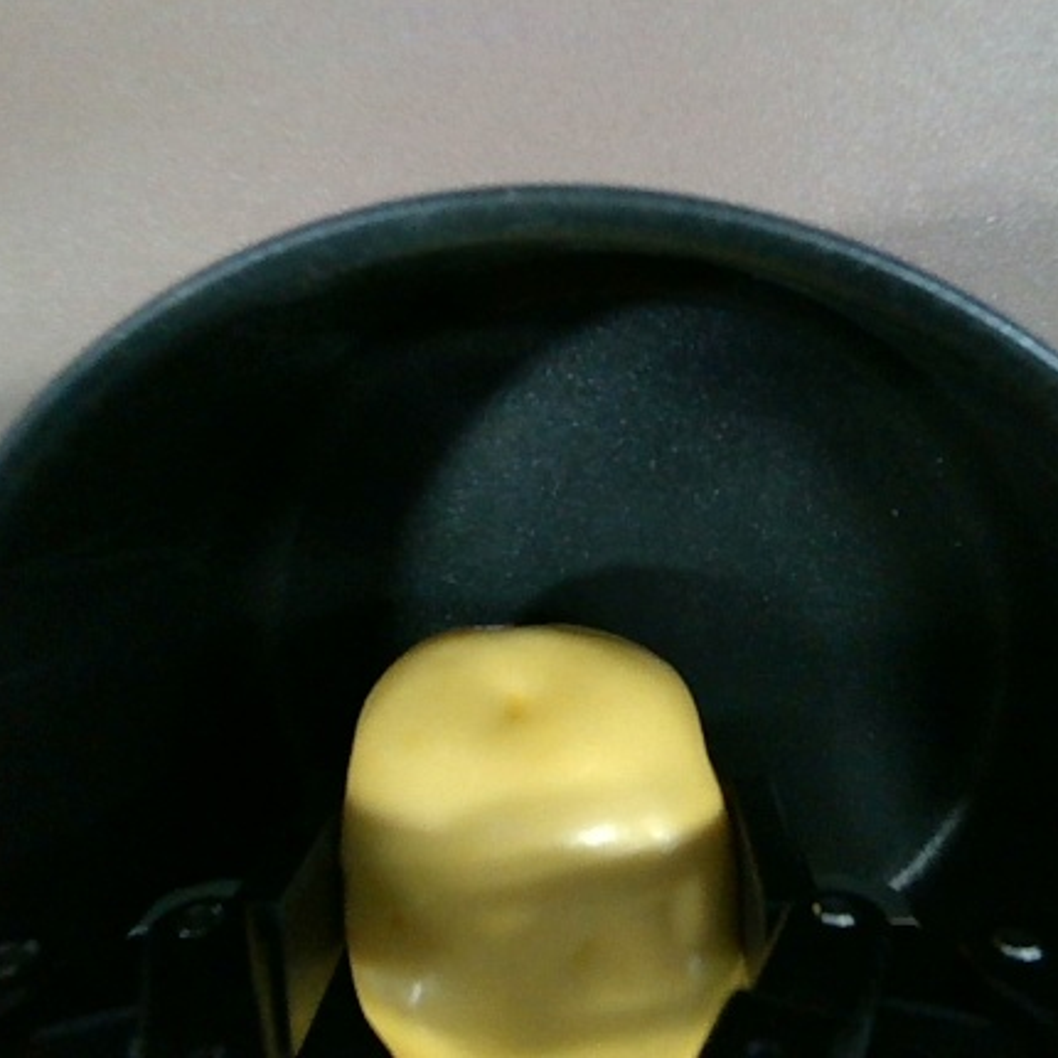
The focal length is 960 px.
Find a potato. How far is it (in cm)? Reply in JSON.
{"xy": [542, 850], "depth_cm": 13.3}
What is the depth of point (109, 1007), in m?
0.104
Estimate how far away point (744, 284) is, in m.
0.166
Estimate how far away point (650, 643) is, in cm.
18.5
